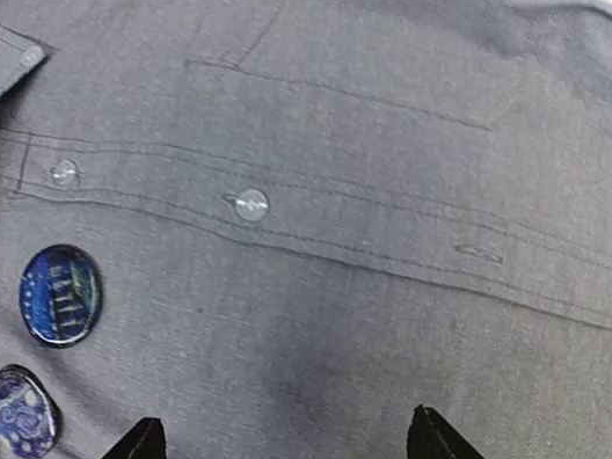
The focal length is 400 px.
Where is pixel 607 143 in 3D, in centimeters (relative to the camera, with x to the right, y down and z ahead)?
(14.3, -4.1, 14.9)

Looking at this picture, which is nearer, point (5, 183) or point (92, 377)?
point (92, 377)

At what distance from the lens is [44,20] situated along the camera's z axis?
0.183 meters

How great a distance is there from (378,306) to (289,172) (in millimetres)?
59

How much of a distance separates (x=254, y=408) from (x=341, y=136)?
10.7cm

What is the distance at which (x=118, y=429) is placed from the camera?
0.422ft

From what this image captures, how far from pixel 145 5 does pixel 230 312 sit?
0.540ft

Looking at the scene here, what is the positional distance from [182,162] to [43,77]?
4.43 inches

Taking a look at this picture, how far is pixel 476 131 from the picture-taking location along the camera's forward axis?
0.151m

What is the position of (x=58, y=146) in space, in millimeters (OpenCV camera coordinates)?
(-117, -40, 162)

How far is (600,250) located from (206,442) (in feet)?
0.571

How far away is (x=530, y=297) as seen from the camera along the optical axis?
5.34 inches

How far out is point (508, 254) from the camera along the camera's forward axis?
0.140 m

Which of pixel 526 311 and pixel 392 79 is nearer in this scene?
pixel 526 311

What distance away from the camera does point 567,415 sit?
4.91 inches

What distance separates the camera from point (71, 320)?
14.1cm

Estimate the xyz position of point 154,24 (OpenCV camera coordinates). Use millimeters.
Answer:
(-75, -104, 173)

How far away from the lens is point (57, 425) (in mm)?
130

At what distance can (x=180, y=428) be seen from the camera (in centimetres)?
12.9

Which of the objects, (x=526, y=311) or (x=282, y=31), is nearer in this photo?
(x=526, y=311)

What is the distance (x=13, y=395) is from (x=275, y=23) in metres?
0.207
